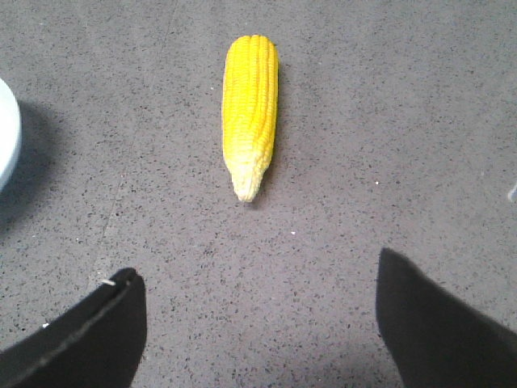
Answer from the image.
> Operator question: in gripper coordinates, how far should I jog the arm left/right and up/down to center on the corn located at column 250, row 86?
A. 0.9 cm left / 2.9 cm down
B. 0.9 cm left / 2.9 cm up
B
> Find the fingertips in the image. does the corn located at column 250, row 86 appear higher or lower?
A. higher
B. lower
A
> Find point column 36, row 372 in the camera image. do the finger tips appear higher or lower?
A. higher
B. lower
A
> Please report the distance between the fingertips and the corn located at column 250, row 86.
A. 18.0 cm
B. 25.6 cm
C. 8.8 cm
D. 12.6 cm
B
